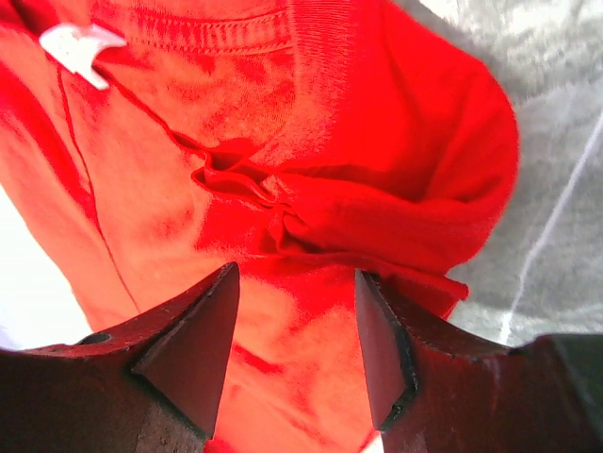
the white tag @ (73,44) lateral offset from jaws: Left by 9 centimetres
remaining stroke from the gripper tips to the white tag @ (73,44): 6 centimetres
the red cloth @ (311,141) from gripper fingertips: 5 centimetres
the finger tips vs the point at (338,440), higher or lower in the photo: Higher
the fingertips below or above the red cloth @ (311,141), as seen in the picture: Below
